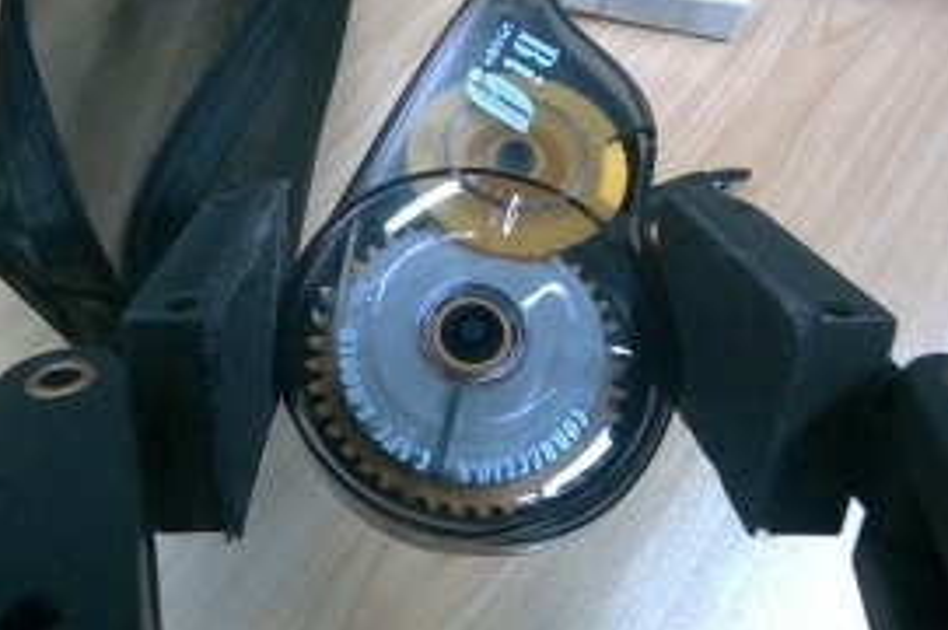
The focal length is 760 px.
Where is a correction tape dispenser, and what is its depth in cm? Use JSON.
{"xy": [477, 306], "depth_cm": 9.2}
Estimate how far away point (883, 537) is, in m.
0.070
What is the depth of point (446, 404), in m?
0.089
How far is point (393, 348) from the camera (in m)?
0.091
